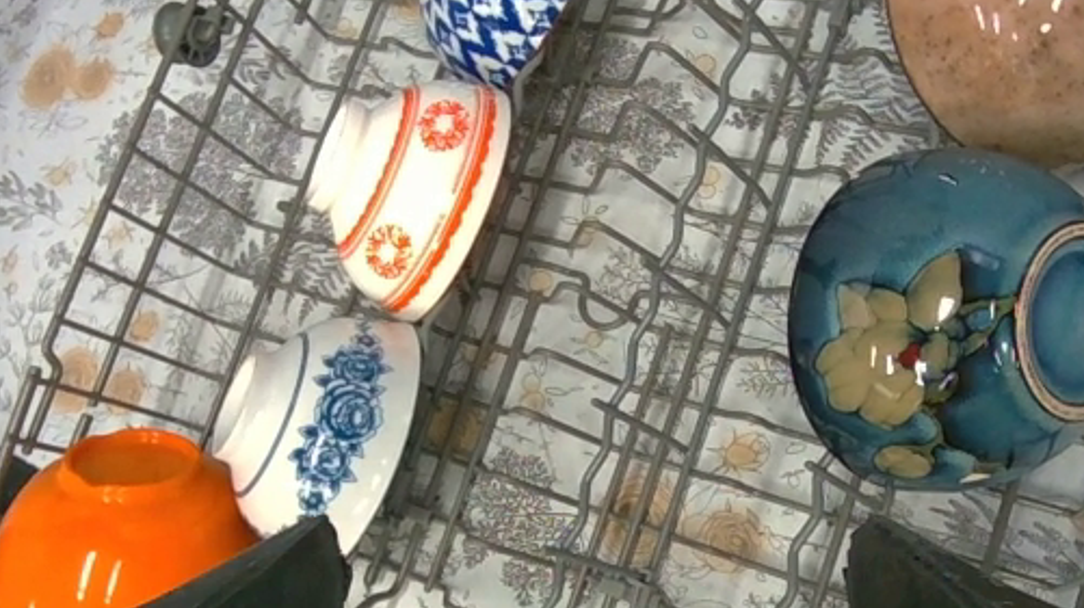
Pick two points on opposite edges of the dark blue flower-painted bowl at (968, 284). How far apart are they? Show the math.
True span ≈ 10.8 cm
Edges: (939, 487), (995, 154)
Apparent span = sqrt((995 - 939)^2 + (487 - 154)^2) = 338 px
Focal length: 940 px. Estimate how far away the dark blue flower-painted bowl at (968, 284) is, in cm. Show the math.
Distance = focal length * true span / apparent span = 940 * 10.8 / 338 = 30.0 cm
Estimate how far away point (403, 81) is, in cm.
51.4
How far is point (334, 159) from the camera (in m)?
0.387
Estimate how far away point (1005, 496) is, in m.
0.363
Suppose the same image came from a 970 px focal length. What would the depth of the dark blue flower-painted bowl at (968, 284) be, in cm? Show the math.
Distance = focal length * true span / apparent span = 970 * 10.8 / 338 = 31.0 cm
